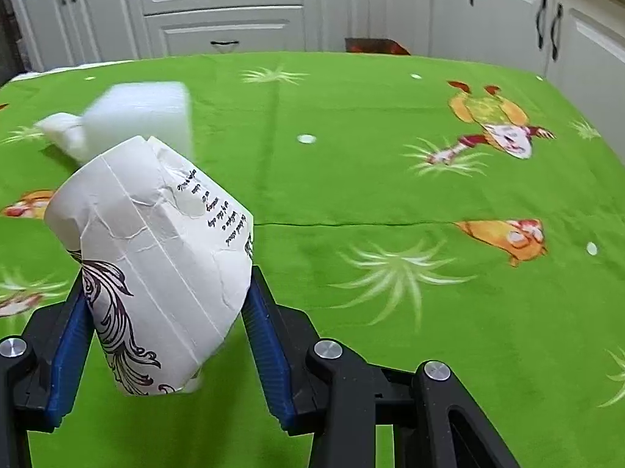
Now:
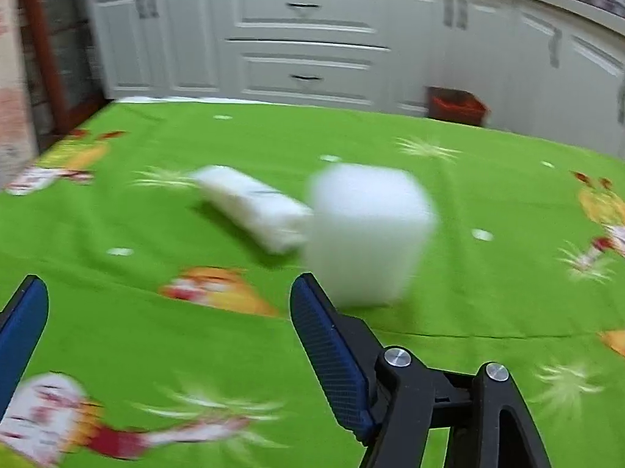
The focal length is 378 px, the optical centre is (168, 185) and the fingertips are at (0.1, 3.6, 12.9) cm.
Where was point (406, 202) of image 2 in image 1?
[166, 101]
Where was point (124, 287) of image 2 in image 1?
out of view
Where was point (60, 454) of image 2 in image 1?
out of view
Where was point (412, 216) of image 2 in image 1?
[164, 111]
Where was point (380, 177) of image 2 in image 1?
[153, 87]
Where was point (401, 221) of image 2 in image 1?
[150, 115]
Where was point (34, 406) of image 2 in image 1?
out of view
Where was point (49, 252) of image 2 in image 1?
out of view
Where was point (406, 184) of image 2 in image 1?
[177, 89]
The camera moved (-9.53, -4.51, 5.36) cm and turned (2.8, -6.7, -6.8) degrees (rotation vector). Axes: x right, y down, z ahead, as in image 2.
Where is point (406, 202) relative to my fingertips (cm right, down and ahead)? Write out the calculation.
Match in image 1: (166, 101)
Lens distortion: too large to triangulate
Depth by eye ≈ 16.3 cm
Right of the camera ≈ 12.0 cm
Down from the camera ≈ 0.8 cm
Offset = (right, down, depth) - fingertips = (12.0, 0.8, 16.3) - (0.1, 3.6, 12.9) = (11.9, -2.8, 3.4) cm
Between the fingers? no
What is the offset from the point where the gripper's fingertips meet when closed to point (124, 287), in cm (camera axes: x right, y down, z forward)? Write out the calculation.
Match in image 1: out of view, so can't triangulate
Depth by eye ≈ 23.8 cm
Right of the camera ≈ -2.9 cm
Down from the camera ≈ 6.7 cm
Offset = (right, down, depth) - fingertips = (-2.9, 6.7, 23.8) - (0.1, 3.6, 12.9) = (-3.0, 3.1, 10.9) cm
Between the fingers? no
